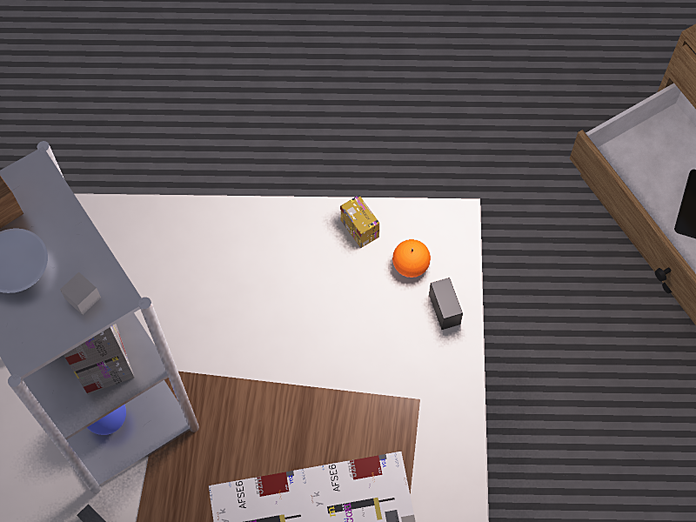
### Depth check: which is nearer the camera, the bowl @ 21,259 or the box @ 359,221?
bowl

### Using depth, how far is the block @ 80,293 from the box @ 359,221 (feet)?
2.2

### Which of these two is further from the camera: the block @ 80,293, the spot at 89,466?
spot at 89,466

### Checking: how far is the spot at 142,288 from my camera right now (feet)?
6.9

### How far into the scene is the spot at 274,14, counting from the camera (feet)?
11.3

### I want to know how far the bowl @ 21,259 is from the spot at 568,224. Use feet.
6.1

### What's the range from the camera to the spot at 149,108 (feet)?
10.9

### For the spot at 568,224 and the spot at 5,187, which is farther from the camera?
spot at 568,224

